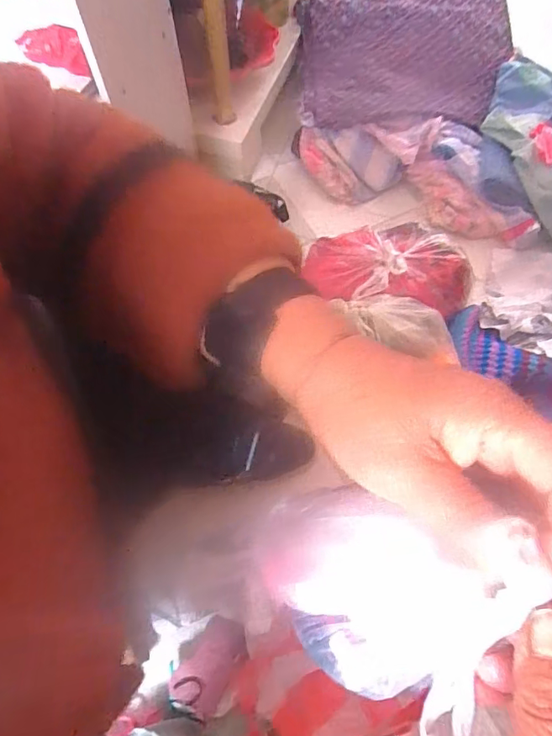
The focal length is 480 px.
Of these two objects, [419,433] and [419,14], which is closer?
[419,433]

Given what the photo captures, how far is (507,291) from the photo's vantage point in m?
0.851

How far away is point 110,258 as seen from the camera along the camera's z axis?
0.263 meters

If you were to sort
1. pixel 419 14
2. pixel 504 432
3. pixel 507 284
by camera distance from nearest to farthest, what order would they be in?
1. pixel 504 432
2. pixel 507 284
3. pixel 419 14

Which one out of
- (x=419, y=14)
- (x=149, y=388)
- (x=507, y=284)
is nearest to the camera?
(x=149, y=388)

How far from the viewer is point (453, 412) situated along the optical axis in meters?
0.179

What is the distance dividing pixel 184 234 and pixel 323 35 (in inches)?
39.48

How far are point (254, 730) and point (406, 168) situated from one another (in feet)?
3.020

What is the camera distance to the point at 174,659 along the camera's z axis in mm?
598

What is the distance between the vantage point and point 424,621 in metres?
0.184

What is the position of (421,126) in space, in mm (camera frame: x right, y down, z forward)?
(280, -458, 914)

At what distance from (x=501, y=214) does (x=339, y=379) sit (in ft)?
2.709

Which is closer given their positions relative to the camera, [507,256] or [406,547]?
[406,547]

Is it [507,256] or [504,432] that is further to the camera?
[507,256]

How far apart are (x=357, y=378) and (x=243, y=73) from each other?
0.917 meters

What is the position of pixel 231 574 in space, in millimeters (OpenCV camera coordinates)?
(-56, 268, 624)

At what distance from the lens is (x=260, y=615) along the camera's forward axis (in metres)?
0.598

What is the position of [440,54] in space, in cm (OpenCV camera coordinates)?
(33.9, -63.9, 98.1)

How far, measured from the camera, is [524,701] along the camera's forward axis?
144 mm

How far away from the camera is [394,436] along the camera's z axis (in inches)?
7.15

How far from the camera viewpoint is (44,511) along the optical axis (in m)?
0.202

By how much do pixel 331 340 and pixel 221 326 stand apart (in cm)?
6.1

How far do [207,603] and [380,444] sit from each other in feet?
1.725
